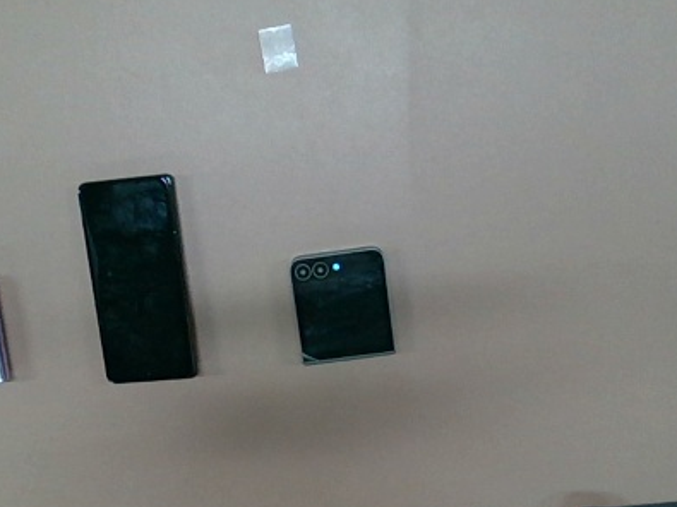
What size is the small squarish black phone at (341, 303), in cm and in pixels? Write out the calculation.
Actual size ~ 8.1 cm
Edge pixels: (335, 253), (348, 358)
Size in pixels = sqrt((348 - 335)**2 + (358 - 253)**2) = 106 px
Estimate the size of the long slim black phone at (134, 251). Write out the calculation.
Actual size ~ 15.4 cm
Edge pixels: (125, 179), (151, 380)
Size in pixels = sqrt((151 - 125)**2 + (380 - 179)**2) = 203 px
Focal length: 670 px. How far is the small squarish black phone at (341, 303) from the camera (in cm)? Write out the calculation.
Distance from the camera = focal length * actual size / size in pixels = 670 * 8.1 / 106 = 51.2 cm
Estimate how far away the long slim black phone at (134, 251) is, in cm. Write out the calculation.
Distance from the camera = focal length * actual size / size in pixels = 670 * 15.4 / 203 = 50.8 cm
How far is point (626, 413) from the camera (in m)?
0.52
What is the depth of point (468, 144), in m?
0.48
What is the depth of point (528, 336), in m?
0.51
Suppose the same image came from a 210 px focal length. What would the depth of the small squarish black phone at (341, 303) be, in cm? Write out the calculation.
Distance from the camera = focal length * actual size / size in pixels = 210 * 8.1 / 106 = 16.0 cm
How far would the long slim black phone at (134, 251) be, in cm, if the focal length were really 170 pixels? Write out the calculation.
Distance from the camera = focal length * actual size / size in pixels = 170 * 15.4 / 203 = 12.9 cm
